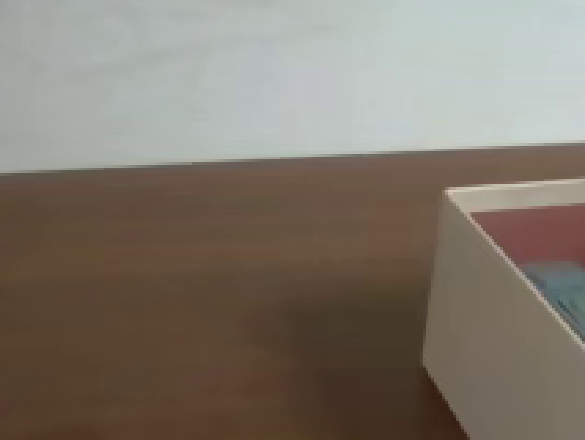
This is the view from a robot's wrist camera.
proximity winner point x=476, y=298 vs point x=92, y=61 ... point x=476, y=298
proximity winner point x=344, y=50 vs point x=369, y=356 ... point x=369, y=356
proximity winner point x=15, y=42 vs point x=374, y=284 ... point x=374, y=284
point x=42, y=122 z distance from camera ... 60.2 cm
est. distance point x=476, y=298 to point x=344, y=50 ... 30.5 cm
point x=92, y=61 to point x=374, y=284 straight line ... 24.6 cm
